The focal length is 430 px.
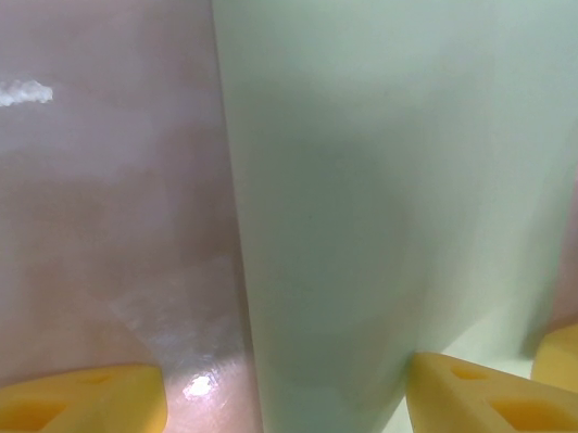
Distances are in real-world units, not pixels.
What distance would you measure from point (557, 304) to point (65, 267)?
11.7 centimetres

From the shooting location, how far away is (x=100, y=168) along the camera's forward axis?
0.066 m

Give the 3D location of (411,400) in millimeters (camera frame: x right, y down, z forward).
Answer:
(26, 40, 92)

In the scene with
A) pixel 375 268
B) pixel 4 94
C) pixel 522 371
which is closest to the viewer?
pixel 4 94

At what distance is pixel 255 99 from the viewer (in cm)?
6.5

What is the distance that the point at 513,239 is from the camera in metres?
0.098

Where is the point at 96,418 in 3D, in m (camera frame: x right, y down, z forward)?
(-0.030, 0.032, 0.065)

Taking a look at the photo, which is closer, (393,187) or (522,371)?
(393,187)

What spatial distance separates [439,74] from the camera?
73 millimetres

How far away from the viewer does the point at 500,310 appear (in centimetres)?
10.5

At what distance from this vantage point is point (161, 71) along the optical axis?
6.4cm

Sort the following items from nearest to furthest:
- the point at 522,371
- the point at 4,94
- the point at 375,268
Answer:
the point at 4,94, the point at 375,268, the point at 522,371

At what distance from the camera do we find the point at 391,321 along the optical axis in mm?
88

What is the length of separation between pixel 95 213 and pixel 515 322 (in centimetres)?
10.2

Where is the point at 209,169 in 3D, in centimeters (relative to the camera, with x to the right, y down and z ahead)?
(-1.4, -0.8, 7.2)

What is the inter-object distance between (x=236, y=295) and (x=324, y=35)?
4.9cm

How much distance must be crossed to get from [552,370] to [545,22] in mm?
73

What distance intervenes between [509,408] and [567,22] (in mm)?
73

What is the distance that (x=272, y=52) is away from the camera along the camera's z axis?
6.2 centimetres

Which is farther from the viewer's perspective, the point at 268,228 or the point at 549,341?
the point at 549,341

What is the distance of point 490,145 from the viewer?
0.085 m

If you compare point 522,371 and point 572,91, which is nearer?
point 572,91

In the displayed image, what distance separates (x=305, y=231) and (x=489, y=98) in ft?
0.142
